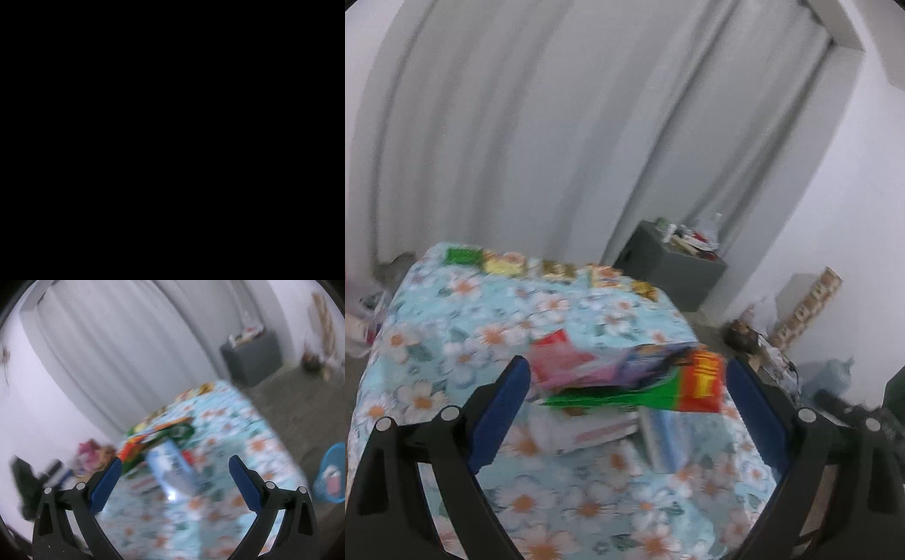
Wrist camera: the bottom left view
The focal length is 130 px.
[INFO] direct distance the spot at 184,513–the pale blue packet at 170,467: 4 inches
[INFO] the pale blue packet at 170,467 depth value: 11 inches
[INFO] depth to the spot at 148,383: 49 inches
[INFO] the spot at 213,356 depth estimate: 44 inches
[INFO] the spot at 129,397 z-depth: 51 inches
[INFO] camera-to-spot at 261,379 distance: 42 inches
[INFO] far object the spot at 66,431 vs the spot at 184,513: the spot at 66,431
